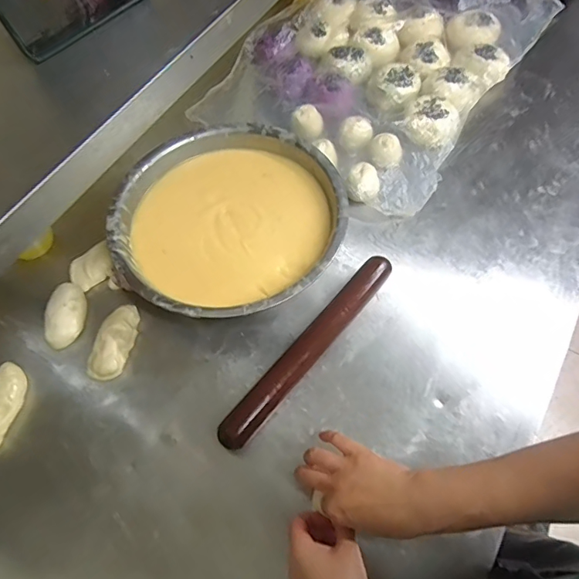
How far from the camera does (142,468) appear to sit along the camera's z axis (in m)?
0.550

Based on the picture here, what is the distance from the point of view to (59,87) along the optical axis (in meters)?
0.477

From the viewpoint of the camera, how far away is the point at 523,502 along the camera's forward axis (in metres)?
0.380

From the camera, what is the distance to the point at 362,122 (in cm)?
75.4

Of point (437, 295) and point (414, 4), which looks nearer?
point (437, 295)

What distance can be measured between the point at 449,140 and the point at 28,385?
73.1 centimetres

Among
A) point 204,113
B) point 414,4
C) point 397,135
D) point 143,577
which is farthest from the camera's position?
point 414,4

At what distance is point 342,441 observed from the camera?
48.0 cm

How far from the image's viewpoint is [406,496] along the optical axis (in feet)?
1.386

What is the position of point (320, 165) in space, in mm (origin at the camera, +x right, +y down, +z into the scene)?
(45, -180, 662)

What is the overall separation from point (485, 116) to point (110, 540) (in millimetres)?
863

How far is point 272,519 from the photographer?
53.1 centimetres

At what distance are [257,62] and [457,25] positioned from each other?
1.314 ft

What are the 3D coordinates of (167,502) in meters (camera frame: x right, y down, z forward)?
(-0.143, 0.249, 0.534)

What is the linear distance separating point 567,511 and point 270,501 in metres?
0.308

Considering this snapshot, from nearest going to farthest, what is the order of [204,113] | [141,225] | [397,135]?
[141,225] < [397,135] < [204,113]

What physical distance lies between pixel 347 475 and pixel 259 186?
0.419 metres

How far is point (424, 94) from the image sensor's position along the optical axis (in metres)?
0.798

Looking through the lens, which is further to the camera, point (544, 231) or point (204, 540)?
point (544, 231)

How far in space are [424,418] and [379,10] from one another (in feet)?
2.646

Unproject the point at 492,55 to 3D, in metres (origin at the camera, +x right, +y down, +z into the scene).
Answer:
(0.370, -0.428, 0.834)

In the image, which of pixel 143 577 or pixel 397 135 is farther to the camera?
pixel 397 135

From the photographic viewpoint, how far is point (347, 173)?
0.706 metres
